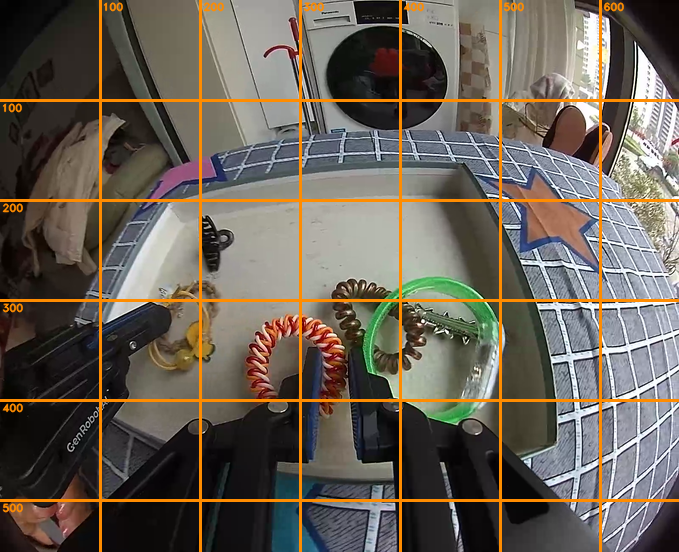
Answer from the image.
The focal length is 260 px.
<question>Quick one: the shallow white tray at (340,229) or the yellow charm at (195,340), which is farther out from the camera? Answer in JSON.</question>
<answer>{"value": "shallow white tray"}</answer>
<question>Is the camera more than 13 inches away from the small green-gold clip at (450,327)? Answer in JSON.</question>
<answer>{"value": false}</answer>
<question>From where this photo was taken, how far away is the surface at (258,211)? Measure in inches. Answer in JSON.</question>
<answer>{"value_in": 8.9}</answer>
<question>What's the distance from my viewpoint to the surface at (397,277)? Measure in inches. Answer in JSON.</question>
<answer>{"value_in": 6.5}</answer>
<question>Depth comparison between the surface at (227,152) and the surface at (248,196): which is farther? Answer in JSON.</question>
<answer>{"value": "surface at (227,152)"}</answer>
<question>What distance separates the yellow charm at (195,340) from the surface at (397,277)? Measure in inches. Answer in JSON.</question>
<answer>{"value_in": 5.4}</answer>
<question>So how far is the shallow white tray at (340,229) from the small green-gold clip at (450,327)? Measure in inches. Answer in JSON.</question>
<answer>{"value_in": 4.3}</answer>
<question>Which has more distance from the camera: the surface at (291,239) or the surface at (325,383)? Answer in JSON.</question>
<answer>{"value": "surface at (291,239)"}</answer>
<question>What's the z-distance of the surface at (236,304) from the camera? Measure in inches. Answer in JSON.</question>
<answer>{"value_in": 6.8}</answer>
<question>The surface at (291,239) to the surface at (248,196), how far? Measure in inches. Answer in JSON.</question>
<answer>{"value_in": 2.7}</answer>
